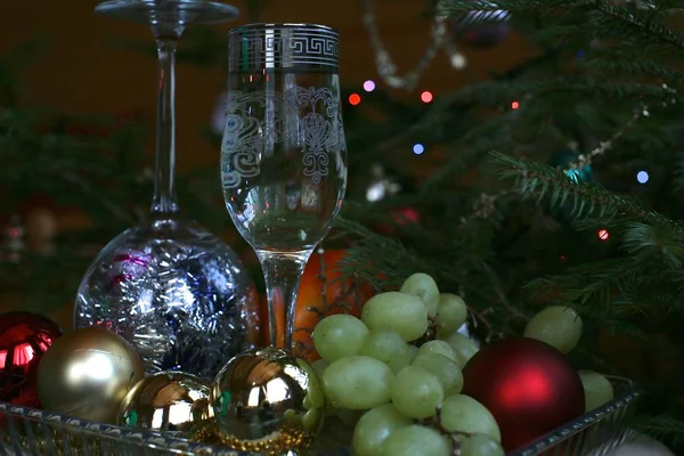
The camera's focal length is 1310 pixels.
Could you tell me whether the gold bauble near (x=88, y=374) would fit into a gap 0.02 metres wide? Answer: No
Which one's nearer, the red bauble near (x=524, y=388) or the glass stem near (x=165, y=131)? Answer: The red bauble
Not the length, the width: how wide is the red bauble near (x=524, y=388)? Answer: Around 0.052 metres
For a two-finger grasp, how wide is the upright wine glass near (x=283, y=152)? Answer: Around 0.053 metres
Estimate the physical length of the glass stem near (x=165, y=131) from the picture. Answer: Around 0.093 metres
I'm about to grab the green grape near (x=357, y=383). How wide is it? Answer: Around 0.022 metres
